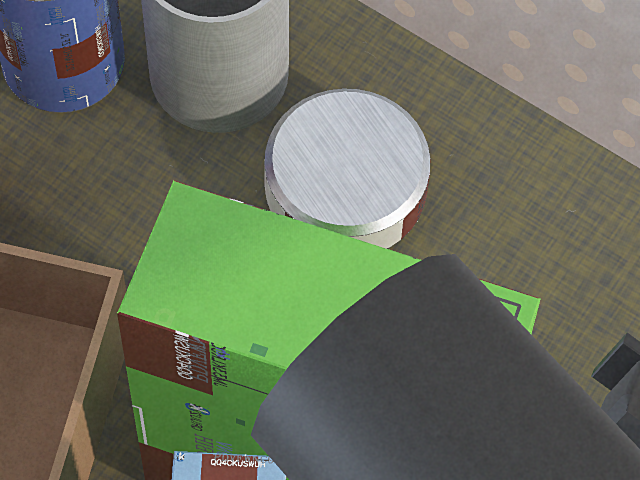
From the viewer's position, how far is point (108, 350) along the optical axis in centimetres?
107.3

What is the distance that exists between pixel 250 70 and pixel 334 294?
0.250m

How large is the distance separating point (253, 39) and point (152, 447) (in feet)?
0.693

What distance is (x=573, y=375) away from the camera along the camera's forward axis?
1126mm

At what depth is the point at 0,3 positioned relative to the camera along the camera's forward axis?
1.093m

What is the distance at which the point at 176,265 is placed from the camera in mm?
913

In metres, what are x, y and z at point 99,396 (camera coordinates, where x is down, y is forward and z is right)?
(0.076, 1.077, -0.107)

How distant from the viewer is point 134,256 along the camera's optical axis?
1150 millimetres

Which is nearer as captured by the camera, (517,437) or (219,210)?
(517,437)

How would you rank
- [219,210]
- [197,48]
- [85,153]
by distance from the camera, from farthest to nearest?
[85,153], [197,48], [219,210]

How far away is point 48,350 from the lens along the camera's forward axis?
1123 mm

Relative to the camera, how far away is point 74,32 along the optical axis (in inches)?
43.72

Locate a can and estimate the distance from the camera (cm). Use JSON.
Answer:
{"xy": [349, 166], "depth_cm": 113.5}

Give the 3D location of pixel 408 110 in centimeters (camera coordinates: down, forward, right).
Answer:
(-6.9, 118.9, 4.7)

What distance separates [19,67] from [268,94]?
13.0cm

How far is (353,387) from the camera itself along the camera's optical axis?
22.67 inches

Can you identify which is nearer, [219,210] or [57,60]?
[219,210]

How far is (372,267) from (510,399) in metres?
0.344
